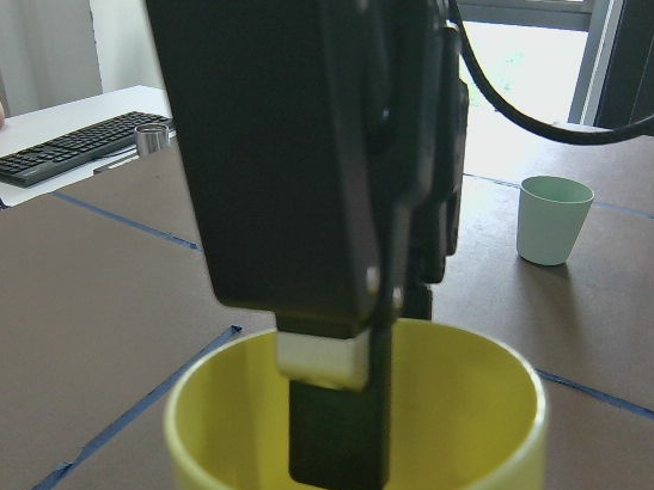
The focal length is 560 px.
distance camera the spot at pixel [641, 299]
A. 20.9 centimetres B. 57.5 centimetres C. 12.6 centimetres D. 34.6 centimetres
B. 57.5 centimetres
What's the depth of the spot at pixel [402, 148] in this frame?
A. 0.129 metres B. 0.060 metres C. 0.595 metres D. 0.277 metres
A. 0.129 metres
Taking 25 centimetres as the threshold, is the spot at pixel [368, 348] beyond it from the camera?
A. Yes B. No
B. No
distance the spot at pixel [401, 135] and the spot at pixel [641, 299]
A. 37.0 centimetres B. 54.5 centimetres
B. 54.5 centimetres
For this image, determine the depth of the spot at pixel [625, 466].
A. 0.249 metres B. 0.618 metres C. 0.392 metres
C. 0.392 metres
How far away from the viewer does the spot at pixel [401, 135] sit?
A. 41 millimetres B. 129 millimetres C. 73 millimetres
B. 129 millimetres
